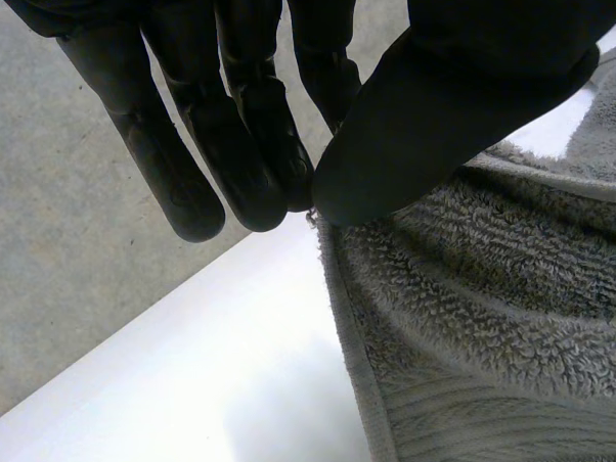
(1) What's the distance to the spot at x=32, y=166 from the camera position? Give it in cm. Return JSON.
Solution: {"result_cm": 54.3}
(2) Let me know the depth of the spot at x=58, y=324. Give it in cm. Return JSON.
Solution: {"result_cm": 57.7}
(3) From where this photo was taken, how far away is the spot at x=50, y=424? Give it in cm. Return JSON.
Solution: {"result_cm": 47.6}
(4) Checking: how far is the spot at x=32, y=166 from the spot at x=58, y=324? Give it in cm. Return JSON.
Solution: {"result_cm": 22.9}
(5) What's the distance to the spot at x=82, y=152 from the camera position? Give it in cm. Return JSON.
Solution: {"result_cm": 56.8}
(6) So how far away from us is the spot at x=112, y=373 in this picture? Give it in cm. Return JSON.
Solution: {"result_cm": 50.9}
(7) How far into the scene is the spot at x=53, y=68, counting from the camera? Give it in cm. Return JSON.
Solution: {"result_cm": 54.1}
